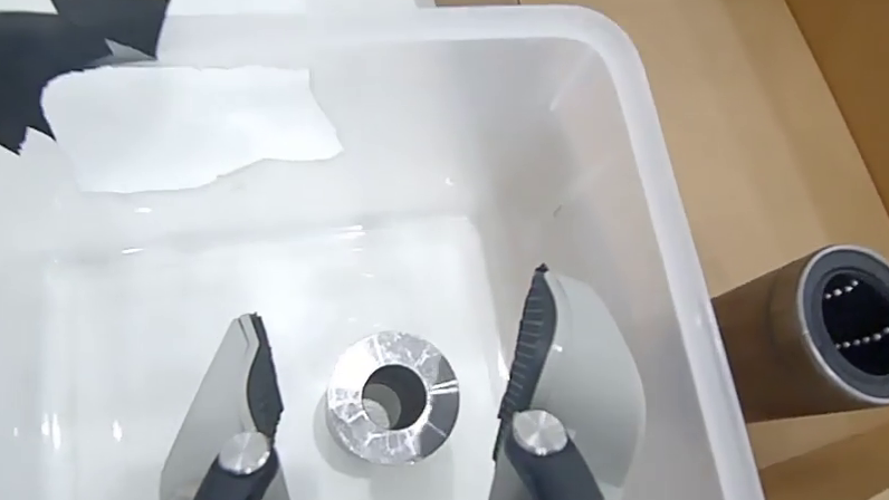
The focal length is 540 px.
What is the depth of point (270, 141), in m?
0.156
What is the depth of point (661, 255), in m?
0.125
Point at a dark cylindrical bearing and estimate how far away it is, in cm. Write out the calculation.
Location: (823, 346)
Edge pixels: (803, 257), (848, 411)
Apparent size = √((848 - 803)² + (411 - 257)²) = 160 px
True size ≈ 4.8 cm
Depth = focal length · true size / apparent size = 540 · 4.8 / 160 = 16.2 cm
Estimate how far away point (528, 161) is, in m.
0.174
